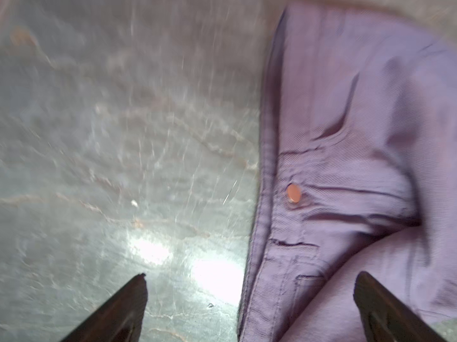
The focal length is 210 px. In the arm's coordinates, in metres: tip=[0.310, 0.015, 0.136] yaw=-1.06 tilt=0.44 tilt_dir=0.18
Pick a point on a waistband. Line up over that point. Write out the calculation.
Waistband: pixel (265, 172)
Going straight down, the gripper lands at: (230, 209)
Offset right in the picture: about 0.036 m
Offset up in the picture: about 0.035 m
Picture right, in the arm's axes = (cos(yaw), sin(yaw)) = (cos(-1.06), sin(-1.06)) = (0.489, -0.872)
Picture up, in the arm's axes = (-sin(yaw), cos(yaw)) = (0.872, 0.489)
Move = offset right * picture right + offset up * picture up = 0.036 * (0.489, -0.872) + 0.035 * (0.872, 0.489) = (0.048, -0.014) m
Goal = tip + move = (0.310, 0.015) + (0.048, -0.014) = (0.358, 0.001) m
Length of the move = sqrt(0.048^2 + (-0.014)^2) = 0.050 m
Already lined up (within 0.02 m)? 0.050 >= 0.02, so no
